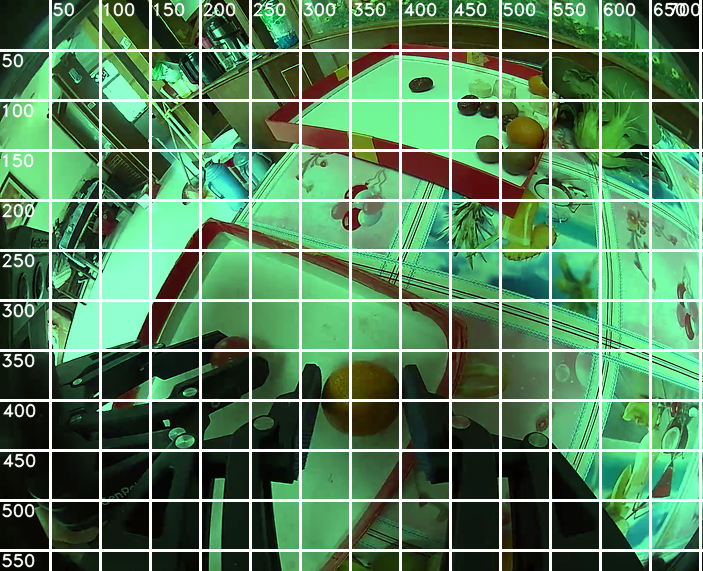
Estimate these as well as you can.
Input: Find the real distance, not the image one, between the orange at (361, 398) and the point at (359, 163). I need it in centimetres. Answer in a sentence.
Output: The distance separating the orange at (361, 398) and the point at (359, 163) is roughly 19.4 cm.
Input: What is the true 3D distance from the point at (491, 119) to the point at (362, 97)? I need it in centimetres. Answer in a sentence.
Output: The vector from the point at (491, 119) to the point at (362, 97) has a length of 15.2 cm.
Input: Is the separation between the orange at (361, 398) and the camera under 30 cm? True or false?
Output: true
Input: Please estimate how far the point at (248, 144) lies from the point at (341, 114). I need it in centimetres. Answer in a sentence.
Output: Going straight from the point at (248, 144) to the point at (341, 114) covers 140.1 cm.
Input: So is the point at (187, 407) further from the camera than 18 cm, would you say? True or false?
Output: false
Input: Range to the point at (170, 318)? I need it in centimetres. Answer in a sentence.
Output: From the lens, the point at (170, 318) is about 18.2 cm away.
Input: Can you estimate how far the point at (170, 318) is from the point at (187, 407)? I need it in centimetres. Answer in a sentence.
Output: The point at (187, 407) and the point at (170, 318) sit about 13.3 cm from each other.
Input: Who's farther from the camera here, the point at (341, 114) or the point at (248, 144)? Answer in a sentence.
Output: When the point at (341, 114) and the point at (248, 144) are compared by camera distance, the farther is the point at (248, 144).
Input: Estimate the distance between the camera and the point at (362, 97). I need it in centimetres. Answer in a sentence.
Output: In this image, the depth of the point at (362, 97) is roughly 25.3 cm.
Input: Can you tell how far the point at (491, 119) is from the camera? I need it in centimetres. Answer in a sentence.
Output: Seen from the camera, the point at (491, 119) lies at a depth of 19.3 cm.
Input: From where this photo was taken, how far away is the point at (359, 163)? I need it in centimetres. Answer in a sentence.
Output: The estimated depth of the point at (359, 163) from the camera is 21.5 cm.
